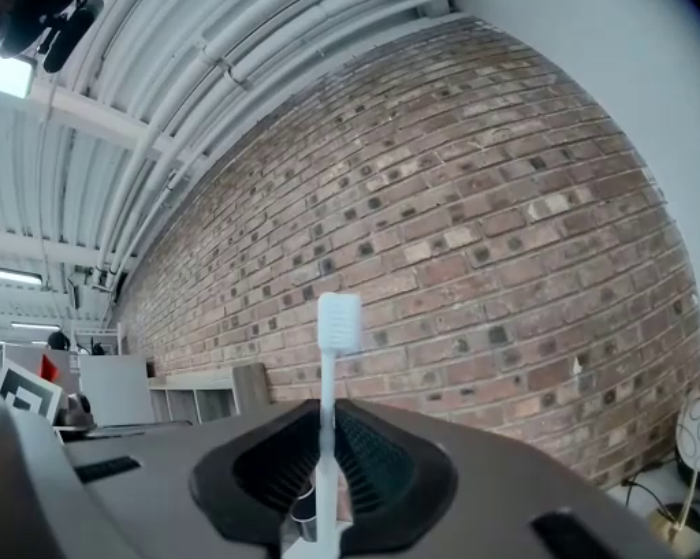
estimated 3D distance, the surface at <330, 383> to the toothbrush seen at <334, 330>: 3 centimeters
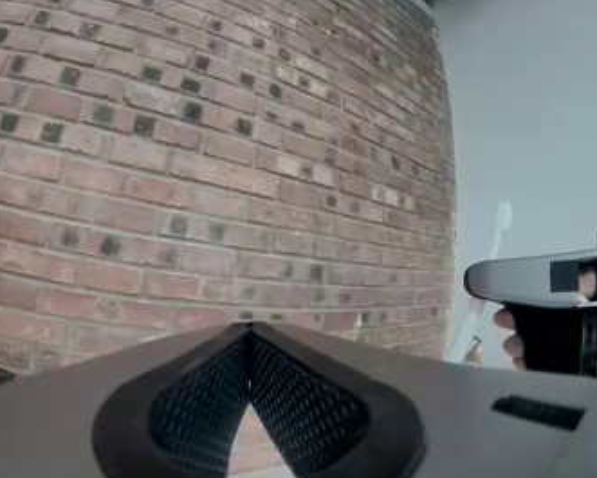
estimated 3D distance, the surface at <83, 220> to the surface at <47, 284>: 13 centimeters
